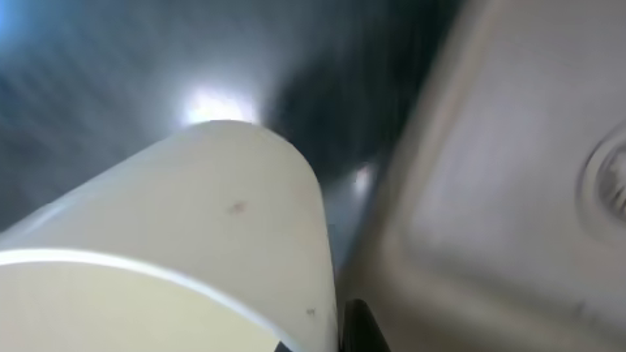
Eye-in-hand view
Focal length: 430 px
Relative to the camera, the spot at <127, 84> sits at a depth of 7 in.
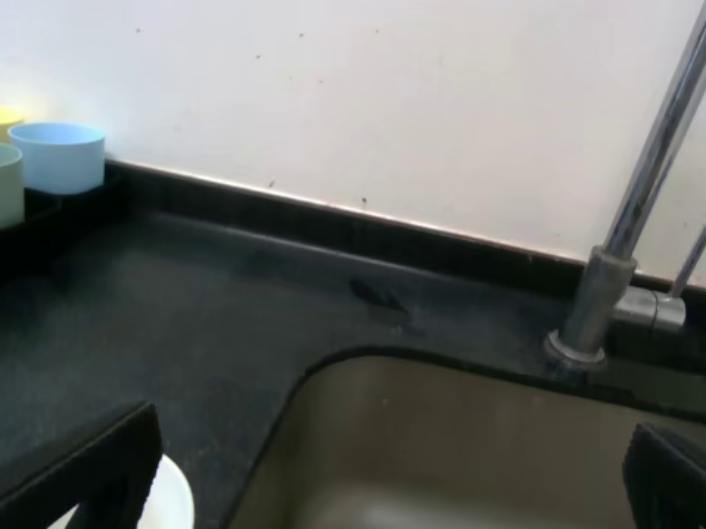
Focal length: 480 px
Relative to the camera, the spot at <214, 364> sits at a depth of 13 in.
